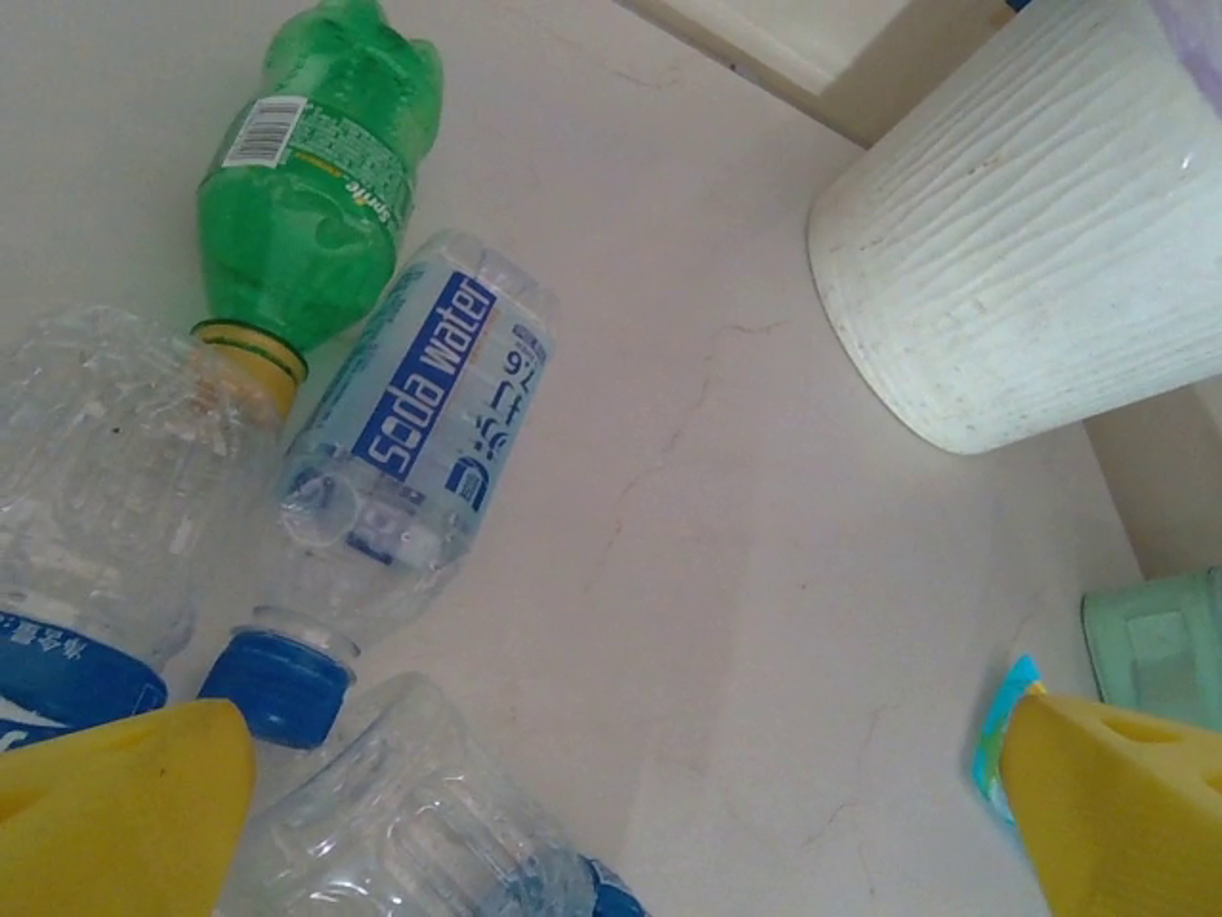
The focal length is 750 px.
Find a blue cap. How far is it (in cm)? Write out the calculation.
Position in the image: (281, 682)
Edges: (218, 659), (335, 718)
Span in pixels = √((335 − 218)² + (718 − 659)²) = 131 px
True span ≈ 3.1 cm
Distance from the camera = focal length × true span ÷ span in pixels = 750 × 3.1 ÷ 131 = 17.7 cm
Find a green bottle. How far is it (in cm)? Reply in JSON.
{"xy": [308, 186], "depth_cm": 21.3}
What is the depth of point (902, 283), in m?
0.432
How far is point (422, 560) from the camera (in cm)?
19.6
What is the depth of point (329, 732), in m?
0.188
